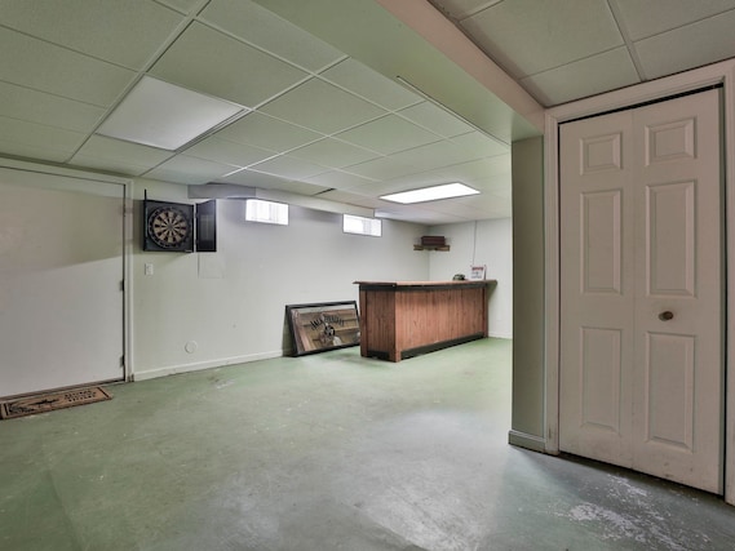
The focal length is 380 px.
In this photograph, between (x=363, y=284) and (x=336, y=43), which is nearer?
(x=336, y=43)

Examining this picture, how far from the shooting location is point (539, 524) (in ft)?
5.98

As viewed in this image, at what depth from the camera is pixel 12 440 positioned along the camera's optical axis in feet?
9.28

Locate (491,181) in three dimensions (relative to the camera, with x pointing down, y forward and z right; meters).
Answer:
(-1.18, 4.70, 1.56)

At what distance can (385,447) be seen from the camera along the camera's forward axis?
2.69m

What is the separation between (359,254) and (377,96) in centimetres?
469

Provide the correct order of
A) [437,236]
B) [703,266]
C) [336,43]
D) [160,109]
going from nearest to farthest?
[336,43]
[703,266]
[160,109]
[437,236]

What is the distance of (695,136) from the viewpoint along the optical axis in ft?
6.97

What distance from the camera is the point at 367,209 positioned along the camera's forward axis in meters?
6.68

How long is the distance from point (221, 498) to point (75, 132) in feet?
10.0

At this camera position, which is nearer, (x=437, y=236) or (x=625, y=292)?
(x=625, y=292)

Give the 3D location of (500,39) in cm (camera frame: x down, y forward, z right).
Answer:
(-120, 190, 68)

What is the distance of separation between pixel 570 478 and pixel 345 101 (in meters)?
2.81

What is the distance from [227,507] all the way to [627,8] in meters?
3.08

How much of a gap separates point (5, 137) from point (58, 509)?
10.1 feet

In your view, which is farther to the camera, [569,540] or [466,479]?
[466,479]

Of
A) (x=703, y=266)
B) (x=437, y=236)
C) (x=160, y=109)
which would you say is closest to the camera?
(x=703, y=266)

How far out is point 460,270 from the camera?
819 cm

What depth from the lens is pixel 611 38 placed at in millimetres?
1855

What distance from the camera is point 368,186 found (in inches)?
198

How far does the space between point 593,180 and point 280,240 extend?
14.5 feet

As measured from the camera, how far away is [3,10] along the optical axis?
5.59 feet

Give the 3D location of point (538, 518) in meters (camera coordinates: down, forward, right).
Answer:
(1.22, 1.88, 0.86)
